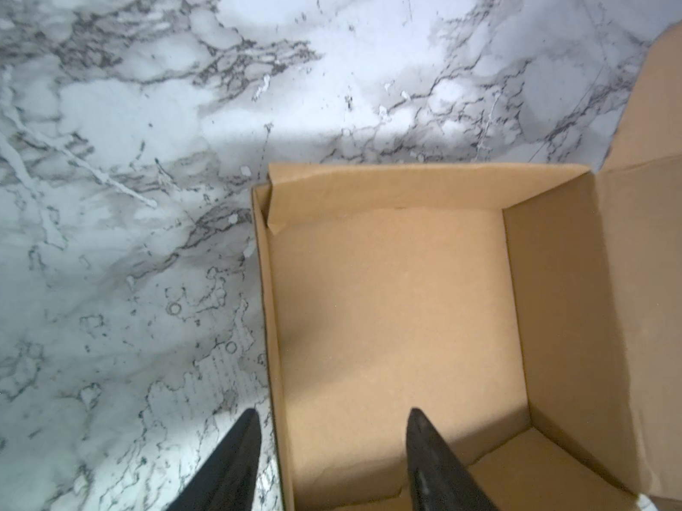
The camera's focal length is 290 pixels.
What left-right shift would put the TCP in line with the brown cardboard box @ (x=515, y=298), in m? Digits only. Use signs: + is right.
+0.117
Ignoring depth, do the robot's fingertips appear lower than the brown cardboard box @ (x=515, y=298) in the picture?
yes
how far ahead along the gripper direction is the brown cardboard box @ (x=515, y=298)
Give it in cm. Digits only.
9.0
